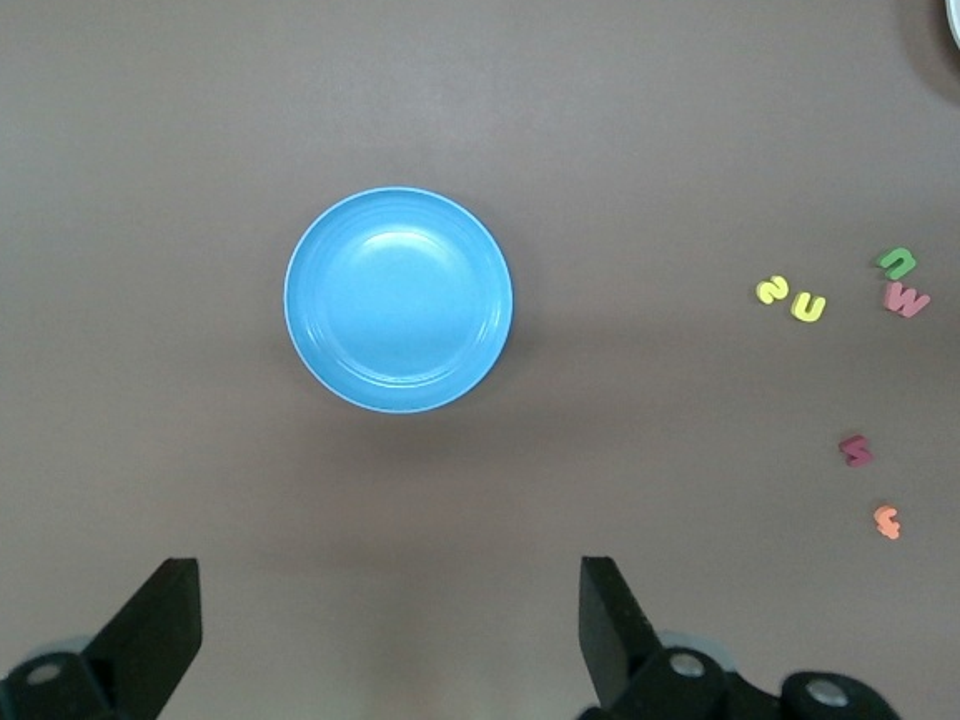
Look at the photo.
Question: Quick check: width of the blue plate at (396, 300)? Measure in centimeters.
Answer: Width-wise, the blue plate at (396, 300) comes in at 19.7cm.

